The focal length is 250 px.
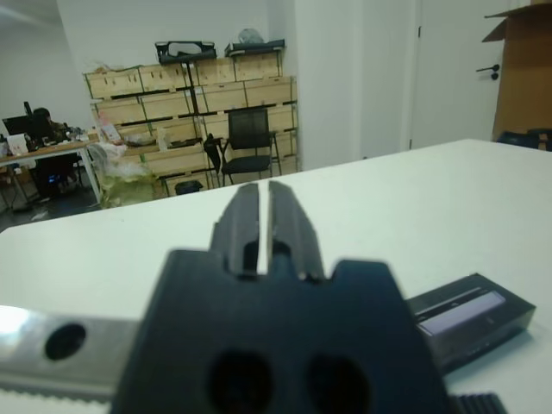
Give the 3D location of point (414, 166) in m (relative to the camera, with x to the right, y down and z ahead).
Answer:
(0.399, -0.110, 0.662)

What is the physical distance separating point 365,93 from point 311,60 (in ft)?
1.931

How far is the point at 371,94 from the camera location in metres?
2.397

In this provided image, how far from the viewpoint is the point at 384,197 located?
0.507 meters

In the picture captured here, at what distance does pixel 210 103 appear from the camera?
100.77 inches

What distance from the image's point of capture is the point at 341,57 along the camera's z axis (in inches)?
89.82

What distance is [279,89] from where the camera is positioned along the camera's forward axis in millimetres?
2547

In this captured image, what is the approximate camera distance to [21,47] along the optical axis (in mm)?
2907

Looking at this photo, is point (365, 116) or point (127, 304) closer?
point (127, 304)

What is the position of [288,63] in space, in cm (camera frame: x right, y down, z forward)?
(26.6, -140.3, 246.1)

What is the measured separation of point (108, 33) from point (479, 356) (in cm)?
348.6

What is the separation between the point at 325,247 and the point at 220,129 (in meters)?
2.472

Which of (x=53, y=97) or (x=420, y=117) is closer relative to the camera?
(x=420, y=117)

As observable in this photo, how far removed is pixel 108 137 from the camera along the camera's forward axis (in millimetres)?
2652

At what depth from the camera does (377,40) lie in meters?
2.240

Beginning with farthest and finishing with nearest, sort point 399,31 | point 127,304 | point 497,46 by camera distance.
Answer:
1. point 399,31
2. point 497,46
3. point 127,304

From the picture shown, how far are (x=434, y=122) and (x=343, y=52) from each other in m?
1.031

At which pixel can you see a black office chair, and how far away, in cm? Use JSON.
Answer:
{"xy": [244, 146], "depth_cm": 236.7}
